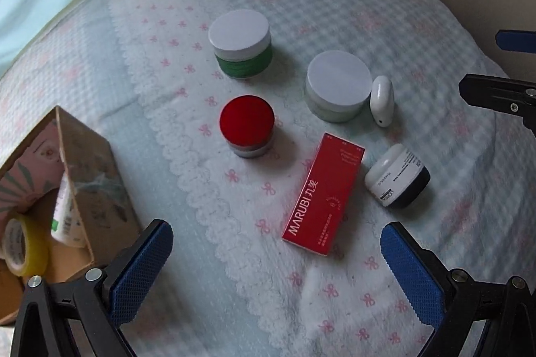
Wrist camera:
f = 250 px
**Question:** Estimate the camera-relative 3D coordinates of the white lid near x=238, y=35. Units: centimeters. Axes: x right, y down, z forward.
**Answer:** (-4.3, -12.5, 24.2)

